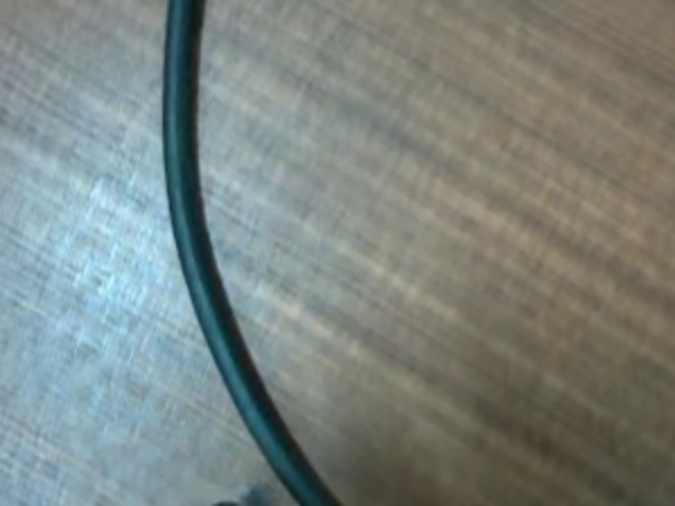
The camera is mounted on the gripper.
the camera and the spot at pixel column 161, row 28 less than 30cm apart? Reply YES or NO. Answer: YES.
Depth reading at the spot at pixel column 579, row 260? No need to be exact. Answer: Around 11cm.
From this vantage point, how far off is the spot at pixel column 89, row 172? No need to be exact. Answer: Roughly 11cm.
